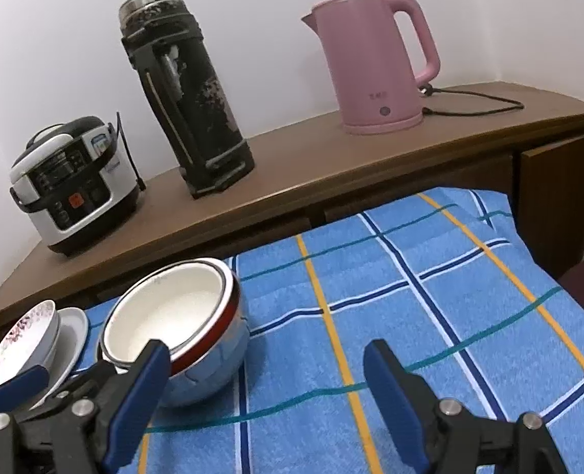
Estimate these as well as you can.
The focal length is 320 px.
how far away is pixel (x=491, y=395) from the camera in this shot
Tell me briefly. Estimated at 14.6 cm.
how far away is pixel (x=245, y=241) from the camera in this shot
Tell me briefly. Estimated at 39.5 cm.
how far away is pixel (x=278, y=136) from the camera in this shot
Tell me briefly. Estimated at 64.4 cm.
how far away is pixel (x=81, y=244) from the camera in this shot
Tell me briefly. Estimated at 44.1 cm.
